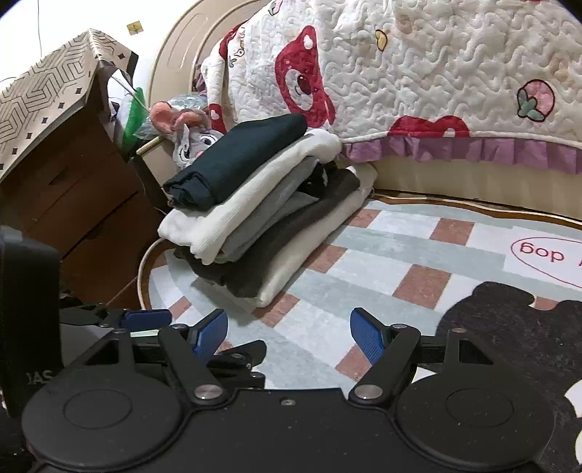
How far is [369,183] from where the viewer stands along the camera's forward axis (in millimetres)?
561

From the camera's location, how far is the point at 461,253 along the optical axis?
1.138 ft

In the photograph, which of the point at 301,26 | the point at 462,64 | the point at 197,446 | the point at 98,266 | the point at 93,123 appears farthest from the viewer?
the point at 98,266

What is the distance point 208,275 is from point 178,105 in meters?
0.744

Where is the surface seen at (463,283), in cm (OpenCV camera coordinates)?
(24.5, 4.5, 30.9)

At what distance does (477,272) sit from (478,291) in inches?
1.36

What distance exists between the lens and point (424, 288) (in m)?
0.338

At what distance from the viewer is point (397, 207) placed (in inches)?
19.95

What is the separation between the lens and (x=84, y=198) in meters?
0.561

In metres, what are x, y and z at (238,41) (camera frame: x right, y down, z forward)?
(-0.143, -0.625, 0.600)

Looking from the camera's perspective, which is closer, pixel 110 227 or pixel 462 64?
pixel 462 64

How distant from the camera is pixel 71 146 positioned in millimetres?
496

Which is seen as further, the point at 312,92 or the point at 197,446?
the point at 312,92

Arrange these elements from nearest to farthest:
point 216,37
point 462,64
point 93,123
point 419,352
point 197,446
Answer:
1. point 197,446
2. point 419,352
3. point 462,64
4. point 93,123
5. point 216,37

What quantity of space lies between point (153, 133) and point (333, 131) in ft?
2.072

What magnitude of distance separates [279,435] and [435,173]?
0.538 meters

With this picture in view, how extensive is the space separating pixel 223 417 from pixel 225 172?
37.3 centimetres

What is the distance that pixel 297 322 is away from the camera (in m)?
0.404

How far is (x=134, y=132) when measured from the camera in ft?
2.404

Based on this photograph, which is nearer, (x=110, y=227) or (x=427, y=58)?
(x=427, y=58)

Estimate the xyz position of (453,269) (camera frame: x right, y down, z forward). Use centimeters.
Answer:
(24.4, 2.6, 33.4)

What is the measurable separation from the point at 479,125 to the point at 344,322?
38.5 cm

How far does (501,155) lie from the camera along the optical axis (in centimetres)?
31.1
